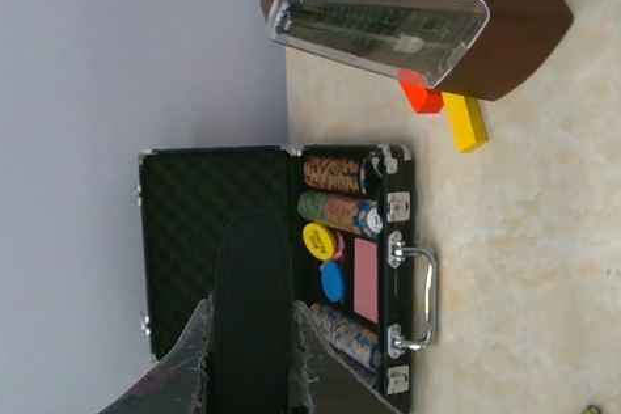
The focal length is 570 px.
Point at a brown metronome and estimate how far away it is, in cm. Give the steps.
Pixel: (431, 7)
Edge pixels: (265, 12), (570, 12)
Apparent size = 570 - 265 = 305 px
Real size: about 21.0 cm
Depth = focal length * real size / apparent size = 570 * 21.0 / 305 = 39.2 cm
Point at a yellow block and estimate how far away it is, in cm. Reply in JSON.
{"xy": [461, 108], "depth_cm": 48.0}
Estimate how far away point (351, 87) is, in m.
0.670
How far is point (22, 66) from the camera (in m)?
0.751
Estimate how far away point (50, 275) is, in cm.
79.7
